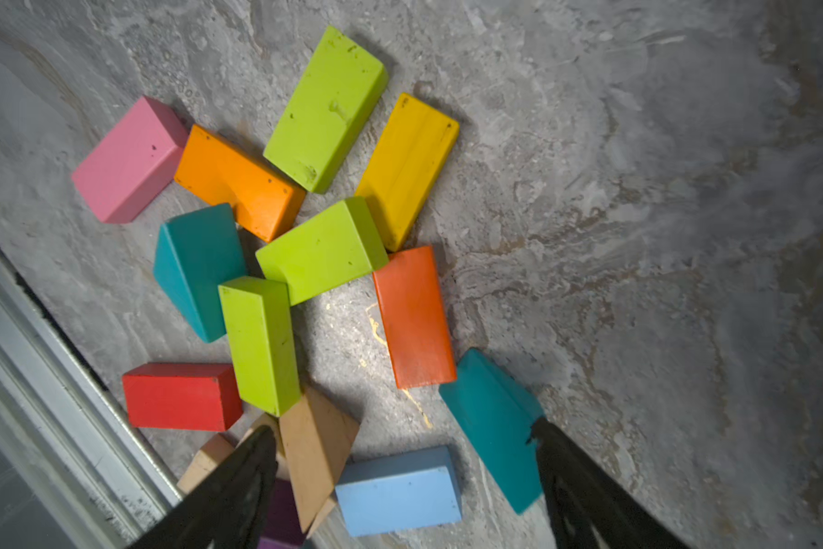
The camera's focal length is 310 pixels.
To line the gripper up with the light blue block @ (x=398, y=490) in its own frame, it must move 0.073 meters down.
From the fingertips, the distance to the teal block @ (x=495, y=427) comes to 0.055 meters.
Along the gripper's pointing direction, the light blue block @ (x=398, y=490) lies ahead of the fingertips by 0.028 meters.
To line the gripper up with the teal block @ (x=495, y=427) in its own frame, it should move 0.037 meters right and 0.029 meters down.
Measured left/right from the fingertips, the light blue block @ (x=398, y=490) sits 0.006 meters left.
